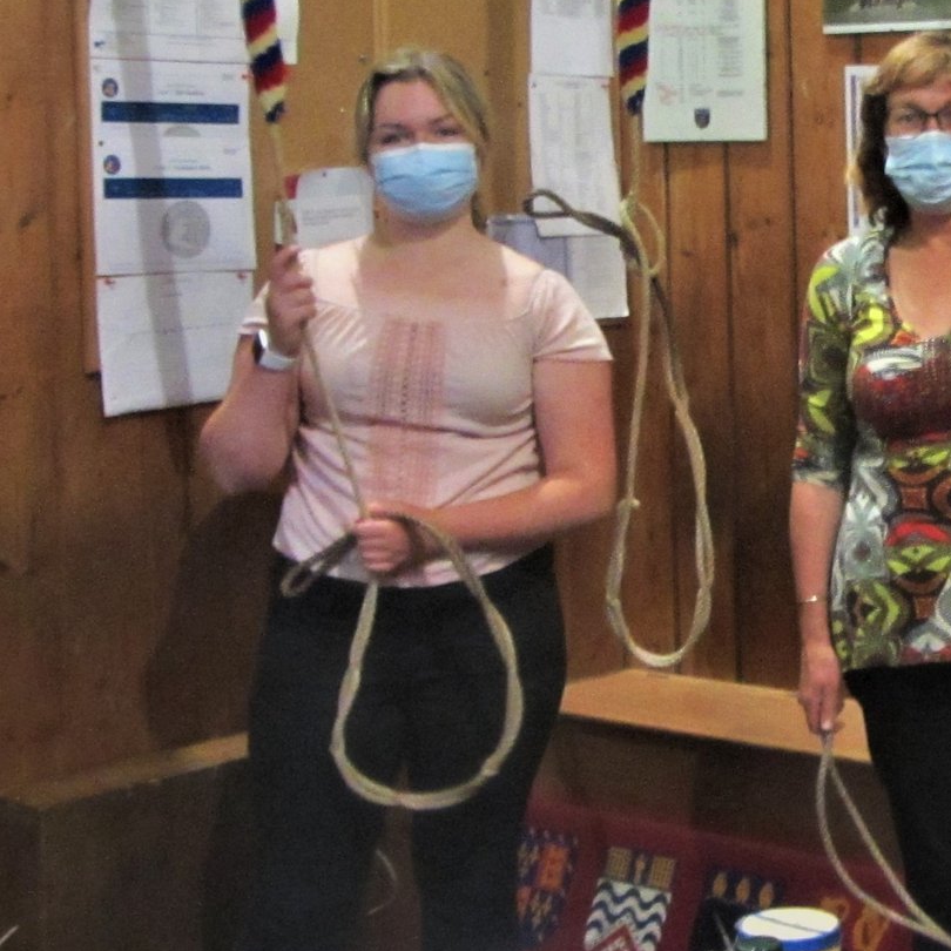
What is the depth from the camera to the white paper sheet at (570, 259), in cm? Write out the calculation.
Edges: (495, 214), (627, 316)
Actual span parallel to the image plane: about 27.3 cm
Span in the image = sqrt((627 - 495)^2 + (316 - 214)^2) = 167 px
Focal length: about 1840 px
Distance from the camera = focal length * actual span / span in the image = 1840 * 27.3 / 167 = 300.8 cm
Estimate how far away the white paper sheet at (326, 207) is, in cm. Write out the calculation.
Edges: (331, 167), (331, 244)
Actual span parallel to the image plane: about 11.2 cm
Span in the image = 244 - 167 = 77 px
Distance from the camera = focal length * actual span / span in the image = 1840 * 11.2 / 77 = 267.6 cm
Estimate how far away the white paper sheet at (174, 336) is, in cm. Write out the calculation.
Edges: (96, 301), (251, 301)
Actual span parallel to the image plane: about 21.0 cm
Span in the image = 251 - 96 = 155 px
Distance from the camera = focal length * actual span / span in the image = 1840 * 21.0 / 155 = 249.3 cm
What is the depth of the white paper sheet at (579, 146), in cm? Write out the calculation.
Edges: (564, 76), (580, 234)
Actual span parallel to the image plane: about 26.0 cm
Span in the image = sqrt((580 - 564)^2 + (234 - 76)^2) = 159 px
Distance from the camera = focal length * actual span / span in the image = 1840 * 26.0 / 159 = 300.9 cm
